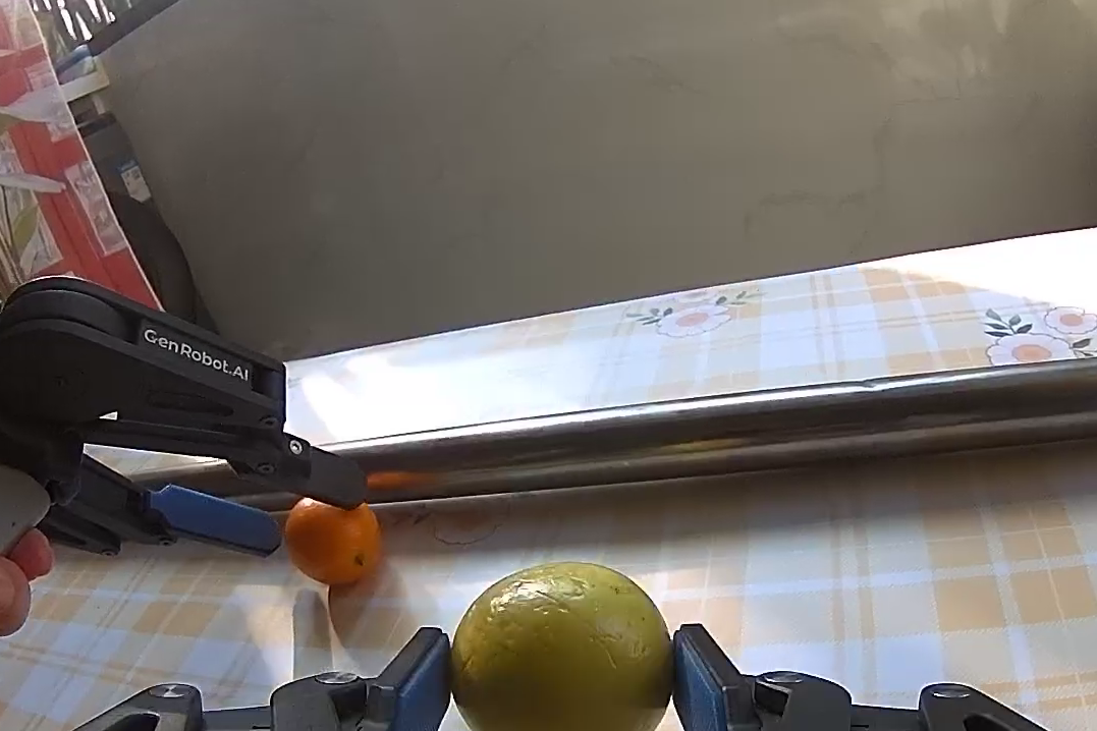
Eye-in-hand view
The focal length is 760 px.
> Suppose the orange seen at 332,546 and the yellow-green fruit seen at 564,661 trade spots. Would the orange seen at 332,546 then be the one farther left in the image?
no
> On a slide of this picture viewed from its reverse side, which way from the orange seen at 332,546 is the yellow-green fruit seen at 564,661, right or left?
left
